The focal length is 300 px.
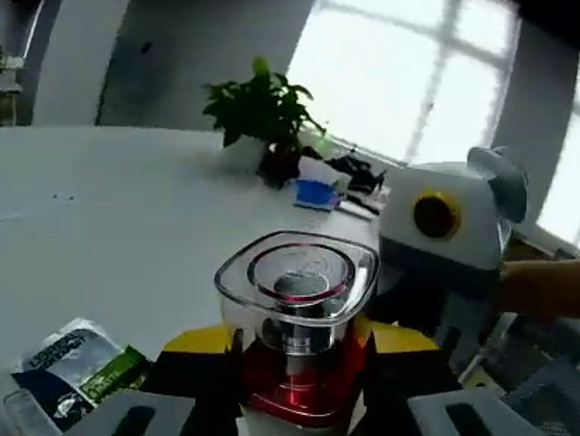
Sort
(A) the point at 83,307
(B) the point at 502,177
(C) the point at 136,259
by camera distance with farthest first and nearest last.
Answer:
(C) the point at 136,259, (A) the point at 83,307, (B) the point at 502,177

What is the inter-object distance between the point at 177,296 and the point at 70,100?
2.618 m

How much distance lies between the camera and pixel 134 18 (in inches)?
94.85

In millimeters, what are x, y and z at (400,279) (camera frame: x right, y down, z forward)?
(65, 37, 164)

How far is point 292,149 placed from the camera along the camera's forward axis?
3.207 feet

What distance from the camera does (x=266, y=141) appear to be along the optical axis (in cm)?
90.9

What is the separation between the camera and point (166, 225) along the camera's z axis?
47.4 cm

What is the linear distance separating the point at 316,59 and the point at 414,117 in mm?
907

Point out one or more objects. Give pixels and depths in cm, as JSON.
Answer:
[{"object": "pump bottle", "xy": [297, 339], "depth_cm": 8.8}]

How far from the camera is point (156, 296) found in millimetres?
314

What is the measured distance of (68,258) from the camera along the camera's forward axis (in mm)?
298

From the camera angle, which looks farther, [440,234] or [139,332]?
[139,332]

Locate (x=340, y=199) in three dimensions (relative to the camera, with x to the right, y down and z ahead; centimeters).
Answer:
(17.8, -6.6, 103.2)

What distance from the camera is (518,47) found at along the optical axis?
1560 millimetres

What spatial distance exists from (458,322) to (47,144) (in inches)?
35.89

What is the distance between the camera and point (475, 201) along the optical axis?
0.124m

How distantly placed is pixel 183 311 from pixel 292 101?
760 millimetres

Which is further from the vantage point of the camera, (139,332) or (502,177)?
(139,332)
